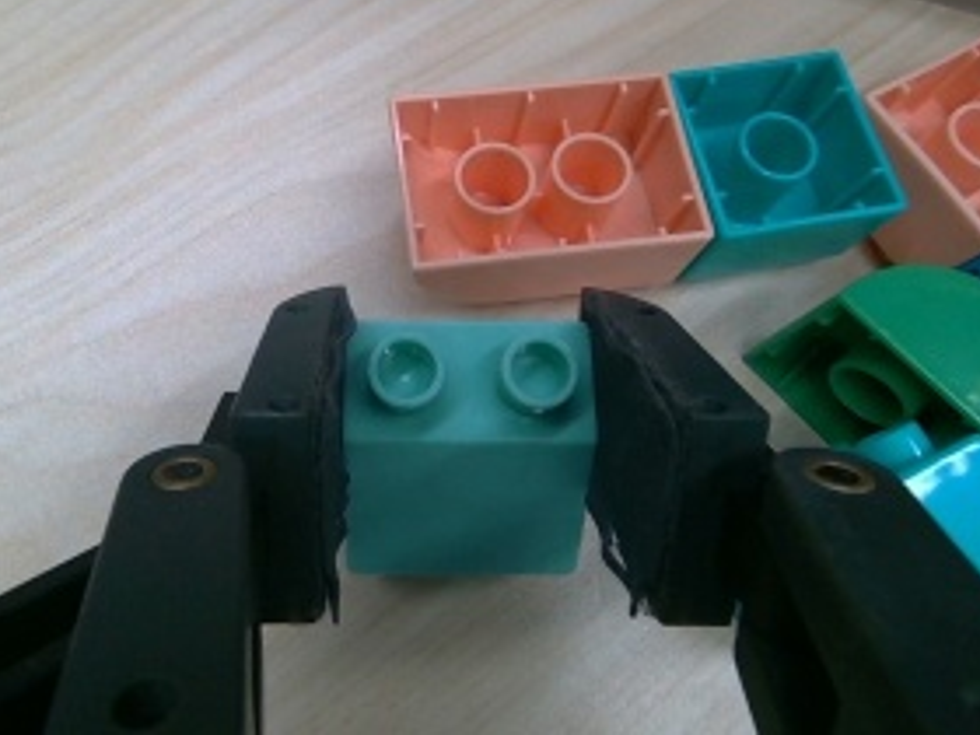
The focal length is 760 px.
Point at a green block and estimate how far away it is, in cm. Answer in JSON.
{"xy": [467, 393], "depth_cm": 9.0}
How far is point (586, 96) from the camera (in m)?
0.13
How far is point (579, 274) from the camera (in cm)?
12.5
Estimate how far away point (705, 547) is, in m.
0.07
